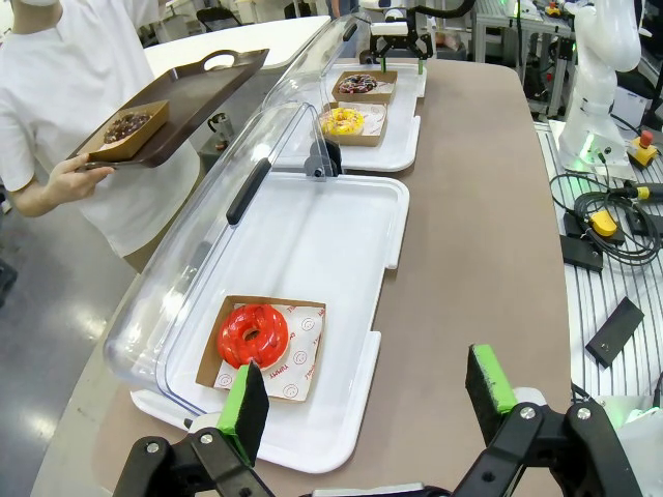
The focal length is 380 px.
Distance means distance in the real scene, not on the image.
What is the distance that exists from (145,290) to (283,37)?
130.7cm

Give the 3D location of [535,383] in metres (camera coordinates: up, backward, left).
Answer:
(-0.157, -0.390, -0.247)

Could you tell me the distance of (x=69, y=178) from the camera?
1.595 ft

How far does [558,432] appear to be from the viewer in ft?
0.27

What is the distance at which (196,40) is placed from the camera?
1.53 m

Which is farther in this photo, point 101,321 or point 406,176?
point 101,321

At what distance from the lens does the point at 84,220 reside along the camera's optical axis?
2177 millimetres

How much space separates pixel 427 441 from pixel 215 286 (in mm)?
364

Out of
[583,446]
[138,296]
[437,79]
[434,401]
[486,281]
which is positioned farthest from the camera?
[437,79]

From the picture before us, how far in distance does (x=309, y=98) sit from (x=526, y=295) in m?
0.42

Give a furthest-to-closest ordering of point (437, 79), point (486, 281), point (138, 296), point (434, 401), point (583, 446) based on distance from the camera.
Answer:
point (437, 79) → point (486, 281) → point (434, 401) → point (138, 296) → point (583, 446)

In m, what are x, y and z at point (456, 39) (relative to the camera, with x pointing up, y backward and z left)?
(1.460, -2.176, -0.853)

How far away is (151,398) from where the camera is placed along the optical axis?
1.402 feet

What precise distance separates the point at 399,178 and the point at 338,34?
309 mm

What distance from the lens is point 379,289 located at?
0.48 m

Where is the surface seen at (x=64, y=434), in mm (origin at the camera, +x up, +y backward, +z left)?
(-791, -1209, 1167)

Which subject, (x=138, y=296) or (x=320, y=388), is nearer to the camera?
(x=138, y=296)

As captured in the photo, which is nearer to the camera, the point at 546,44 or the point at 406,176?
the point at 406,176

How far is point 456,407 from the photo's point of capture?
0.39 meters

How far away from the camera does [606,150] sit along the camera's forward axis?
0.76 metres

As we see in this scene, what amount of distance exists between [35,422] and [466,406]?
75.76 inches

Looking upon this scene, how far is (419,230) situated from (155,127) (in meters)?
0.45

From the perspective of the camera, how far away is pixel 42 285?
184.9 cm
